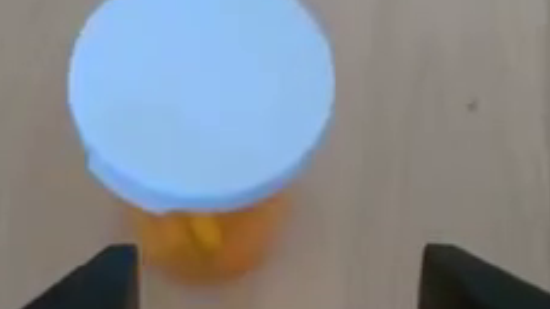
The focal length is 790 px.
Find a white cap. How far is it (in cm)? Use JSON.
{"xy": [201, 61], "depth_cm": 13.5}
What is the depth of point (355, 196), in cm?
19.3
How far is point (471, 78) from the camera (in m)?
0.207
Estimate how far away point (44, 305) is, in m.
0.084
